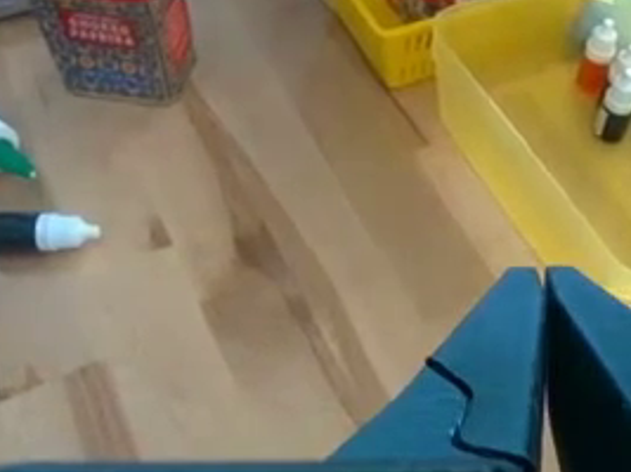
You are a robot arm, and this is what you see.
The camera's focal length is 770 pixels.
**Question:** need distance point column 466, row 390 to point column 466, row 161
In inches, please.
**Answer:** 14.1 inches.

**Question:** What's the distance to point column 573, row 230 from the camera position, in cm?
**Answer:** 32.8 centimetres.

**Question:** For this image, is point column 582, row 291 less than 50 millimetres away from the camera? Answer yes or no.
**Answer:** No.

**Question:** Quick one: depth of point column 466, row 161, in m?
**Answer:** 0.416 metres.

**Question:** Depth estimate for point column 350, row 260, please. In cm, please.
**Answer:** 38.6 centimetres.

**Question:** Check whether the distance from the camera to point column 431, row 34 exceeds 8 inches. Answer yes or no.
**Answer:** Yes.

